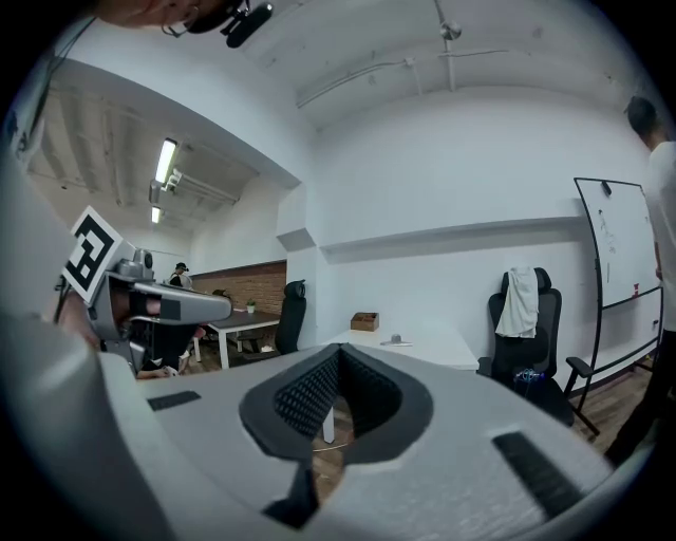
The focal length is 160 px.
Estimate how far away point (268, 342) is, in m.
1.870
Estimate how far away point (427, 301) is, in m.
1.159
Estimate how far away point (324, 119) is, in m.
1.661
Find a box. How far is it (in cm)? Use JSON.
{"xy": [362, 320], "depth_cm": 125.0}
